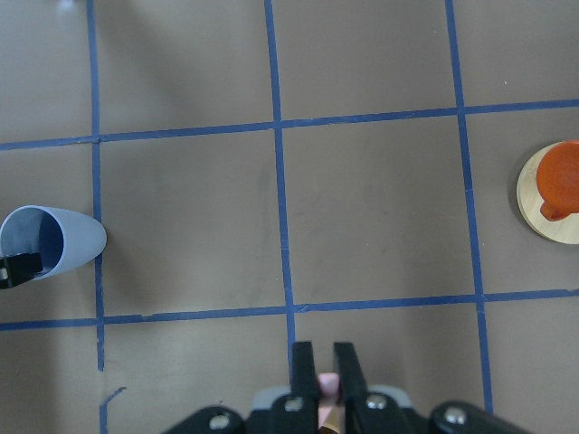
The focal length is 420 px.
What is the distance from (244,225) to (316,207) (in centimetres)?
9.5

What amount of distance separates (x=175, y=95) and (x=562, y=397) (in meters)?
0.624

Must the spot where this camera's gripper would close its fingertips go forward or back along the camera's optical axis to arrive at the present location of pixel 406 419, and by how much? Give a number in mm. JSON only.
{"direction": "back", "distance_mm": 52}

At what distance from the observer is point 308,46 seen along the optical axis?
0.552 metres

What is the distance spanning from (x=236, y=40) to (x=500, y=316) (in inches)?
19.38

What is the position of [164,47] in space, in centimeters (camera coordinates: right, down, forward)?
(-17.5, -22.4, 56.0)

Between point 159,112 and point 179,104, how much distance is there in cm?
2.9

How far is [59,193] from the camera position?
554 millimetres

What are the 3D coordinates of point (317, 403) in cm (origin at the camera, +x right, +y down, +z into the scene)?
(0.7, 5.4, 12.0)

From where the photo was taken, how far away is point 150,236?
545 mm

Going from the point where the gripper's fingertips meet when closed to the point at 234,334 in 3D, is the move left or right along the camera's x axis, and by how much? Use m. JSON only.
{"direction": "left", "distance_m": 0.087}

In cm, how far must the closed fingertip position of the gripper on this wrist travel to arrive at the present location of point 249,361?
39.8

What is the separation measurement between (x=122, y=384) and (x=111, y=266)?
5.99 inches

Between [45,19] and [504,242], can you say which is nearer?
[504,242]

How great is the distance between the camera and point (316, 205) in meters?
0.540

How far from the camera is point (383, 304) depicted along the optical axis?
0.528 metres

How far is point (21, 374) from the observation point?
540 mm

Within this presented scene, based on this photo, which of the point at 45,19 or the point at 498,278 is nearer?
the point at 498,278

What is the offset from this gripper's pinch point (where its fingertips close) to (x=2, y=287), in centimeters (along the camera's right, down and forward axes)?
(-26.7, 0.5, 20.4)

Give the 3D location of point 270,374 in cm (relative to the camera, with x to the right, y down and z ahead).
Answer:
(-3.0, 20.3, 52.8)

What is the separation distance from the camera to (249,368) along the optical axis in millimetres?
530

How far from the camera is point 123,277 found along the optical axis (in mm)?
543

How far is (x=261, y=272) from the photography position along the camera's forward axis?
0.537 metres

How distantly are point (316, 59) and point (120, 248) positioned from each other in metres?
0.357
